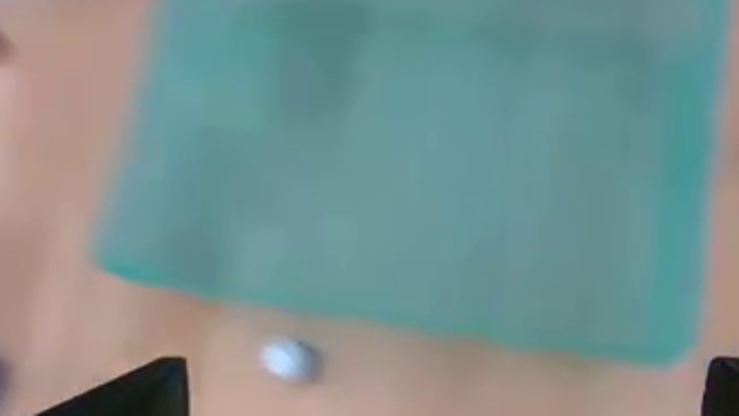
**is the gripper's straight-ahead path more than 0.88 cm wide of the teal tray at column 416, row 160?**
Yep

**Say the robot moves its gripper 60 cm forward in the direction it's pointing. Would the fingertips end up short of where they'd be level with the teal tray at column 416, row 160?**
Nope

